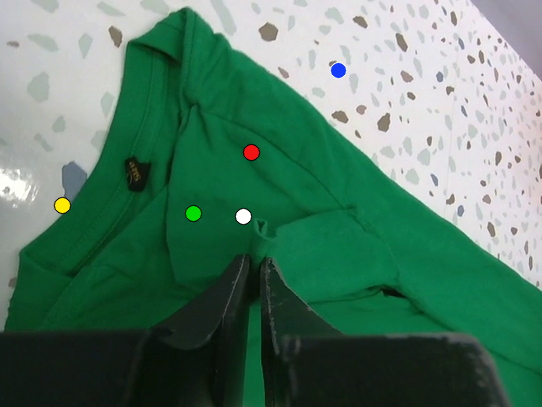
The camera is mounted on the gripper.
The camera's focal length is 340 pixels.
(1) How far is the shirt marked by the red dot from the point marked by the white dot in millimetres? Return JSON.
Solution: {"value_mm": 43}
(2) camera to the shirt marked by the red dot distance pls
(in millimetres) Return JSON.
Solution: {"value_mm": 230}
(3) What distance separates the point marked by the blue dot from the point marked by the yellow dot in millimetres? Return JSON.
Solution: {"value_mm": 243}
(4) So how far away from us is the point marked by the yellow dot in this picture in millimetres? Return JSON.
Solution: {"value_mm": 181}
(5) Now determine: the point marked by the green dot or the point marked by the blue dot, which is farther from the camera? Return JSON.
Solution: {"value": "point marked by the blue dot"}
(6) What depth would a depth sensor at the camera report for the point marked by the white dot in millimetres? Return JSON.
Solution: {"value_mm": 225}
